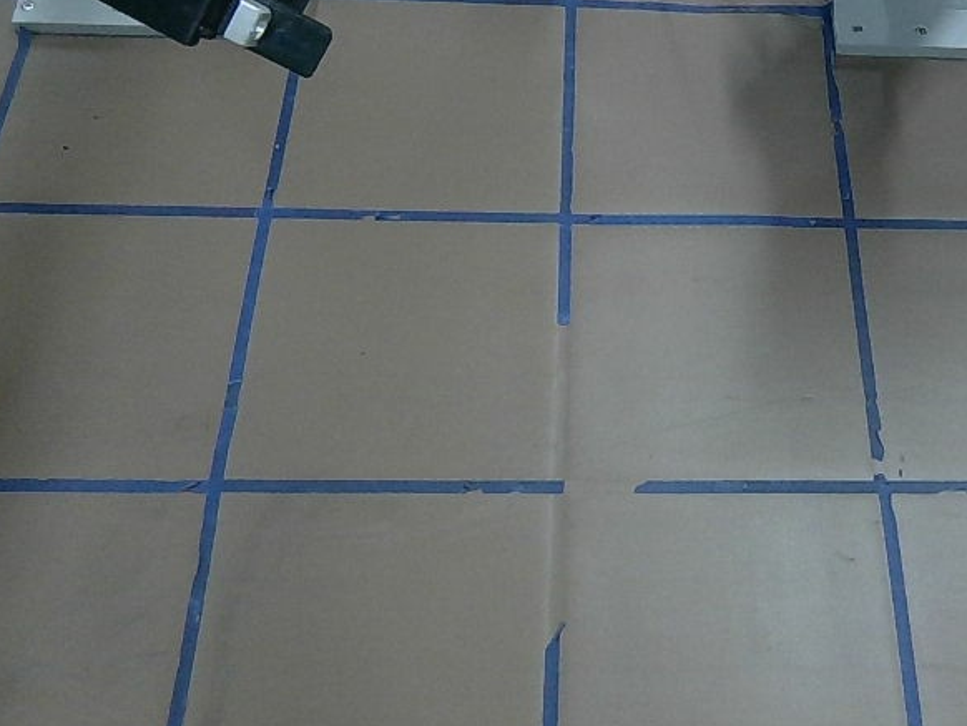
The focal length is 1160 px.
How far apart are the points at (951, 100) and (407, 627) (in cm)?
65.2
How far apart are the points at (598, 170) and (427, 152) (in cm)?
14.8
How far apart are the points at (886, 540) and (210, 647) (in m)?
0.475
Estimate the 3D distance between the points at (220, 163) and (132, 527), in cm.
32.1
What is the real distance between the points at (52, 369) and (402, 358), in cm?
26.1
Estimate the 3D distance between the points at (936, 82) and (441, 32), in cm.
45.6
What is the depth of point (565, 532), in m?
0.834
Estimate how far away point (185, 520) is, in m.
0.826
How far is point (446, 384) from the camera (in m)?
0.895
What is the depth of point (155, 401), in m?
0.870
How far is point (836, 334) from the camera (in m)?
0.932
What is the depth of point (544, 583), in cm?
81.7
